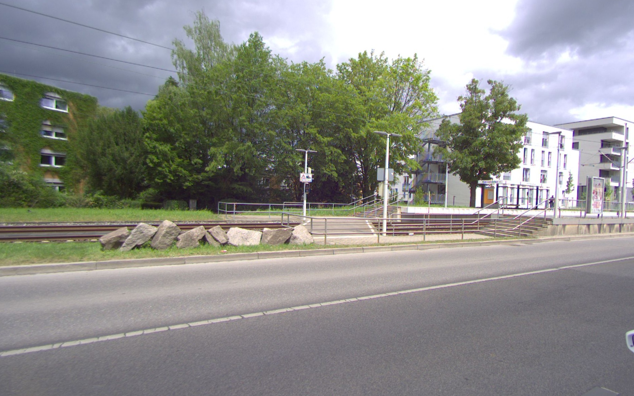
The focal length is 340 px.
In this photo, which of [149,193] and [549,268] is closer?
[549,268]

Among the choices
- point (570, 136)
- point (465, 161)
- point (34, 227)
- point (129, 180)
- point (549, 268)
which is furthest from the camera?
point (570, 136)

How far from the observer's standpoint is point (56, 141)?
32354 mm

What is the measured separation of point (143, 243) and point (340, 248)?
16.4 ft

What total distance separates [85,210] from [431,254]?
672 inches

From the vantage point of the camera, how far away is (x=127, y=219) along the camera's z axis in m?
15.9

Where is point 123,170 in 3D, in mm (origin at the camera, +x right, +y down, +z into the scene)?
(-15777, -2112, 27302)

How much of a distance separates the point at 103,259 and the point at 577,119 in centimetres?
8870

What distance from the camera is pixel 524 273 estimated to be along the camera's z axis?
7.11m

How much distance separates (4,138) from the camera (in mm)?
24993

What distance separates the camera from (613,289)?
5.95m

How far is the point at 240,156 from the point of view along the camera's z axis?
32.1 m

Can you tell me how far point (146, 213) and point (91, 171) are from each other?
48.9ft

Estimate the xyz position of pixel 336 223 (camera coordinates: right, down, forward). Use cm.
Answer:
(100, 128, 1733)

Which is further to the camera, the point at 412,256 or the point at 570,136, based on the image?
the point at 570,136

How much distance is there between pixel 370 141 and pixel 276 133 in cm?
1005

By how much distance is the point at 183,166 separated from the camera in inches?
1191

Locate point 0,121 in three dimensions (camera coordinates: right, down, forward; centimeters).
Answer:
(-2425, -562, 2574)

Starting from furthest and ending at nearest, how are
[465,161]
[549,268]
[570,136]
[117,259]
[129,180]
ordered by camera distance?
[570,136] → [465,161] → [129,180] → [549,268] → [117,259]

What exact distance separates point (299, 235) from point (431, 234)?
6.92m

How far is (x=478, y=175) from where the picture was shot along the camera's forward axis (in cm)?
3619

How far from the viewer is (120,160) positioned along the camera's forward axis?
25915mm

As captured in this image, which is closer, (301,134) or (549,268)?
(549,268)
